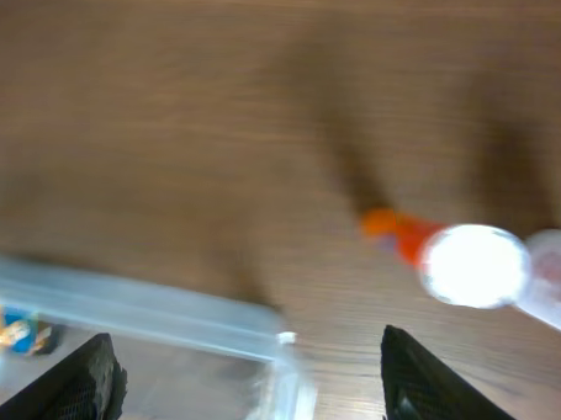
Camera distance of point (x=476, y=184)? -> About 30.9 cm.
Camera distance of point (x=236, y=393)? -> About 31.9 cm.
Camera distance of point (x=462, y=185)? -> About 30.9 cm.
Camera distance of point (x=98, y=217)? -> About 30.0 cm.
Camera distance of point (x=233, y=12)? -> About 29.0 cm.
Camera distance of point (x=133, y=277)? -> About 30.6 cm.
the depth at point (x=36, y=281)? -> About 29.6 cm.
